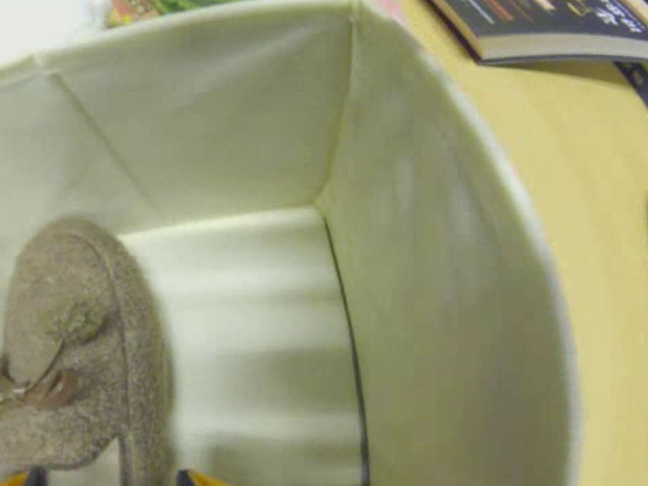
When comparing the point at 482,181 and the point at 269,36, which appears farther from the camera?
the point at 269,36

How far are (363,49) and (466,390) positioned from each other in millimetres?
116

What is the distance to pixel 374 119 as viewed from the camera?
14.7cm

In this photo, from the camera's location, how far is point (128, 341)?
0.152 m

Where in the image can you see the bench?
(599, 184)

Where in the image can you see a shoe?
[80,359]

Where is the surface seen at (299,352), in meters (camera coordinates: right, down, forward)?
(-0.011, 0.064, 0.225)

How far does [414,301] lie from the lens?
0.493 ft

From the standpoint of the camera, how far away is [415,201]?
0.135 metres

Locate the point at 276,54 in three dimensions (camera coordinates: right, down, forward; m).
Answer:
(-0.009, -0.068, 0.129)

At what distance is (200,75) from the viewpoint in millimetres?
130

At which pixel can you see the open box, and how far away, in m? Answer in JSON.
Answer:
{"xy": [434, 305], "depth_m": 0.134}

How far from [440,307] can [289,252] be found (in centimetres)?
13.0

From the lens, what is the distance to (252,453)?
200mm

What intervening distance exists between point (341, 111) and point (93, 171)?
108mm

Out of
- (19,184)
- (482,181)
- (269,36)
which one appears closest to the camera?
(482,181)

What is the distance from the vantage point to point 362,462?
206 mm

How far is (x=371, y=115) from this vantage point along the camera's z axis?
148 millimetres

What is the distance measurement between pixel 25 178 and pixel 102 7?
20.6 cm

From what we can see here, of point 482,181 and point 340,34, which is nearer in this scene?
point 482,181
